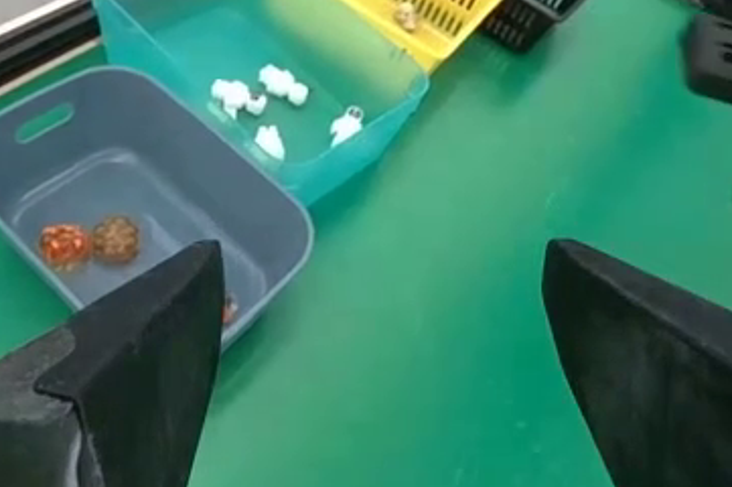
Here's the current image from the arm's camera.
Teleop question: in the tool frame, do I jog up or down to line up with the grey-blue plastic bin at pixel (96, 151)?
Down.
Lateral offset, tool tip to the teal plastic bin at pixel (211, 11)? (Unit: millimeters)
Left 94 mm.
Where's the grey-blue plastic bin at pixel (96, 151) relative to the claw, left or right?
Left.
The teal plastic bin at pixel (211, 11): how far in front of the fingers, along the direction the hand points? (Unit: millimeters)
395 mm.
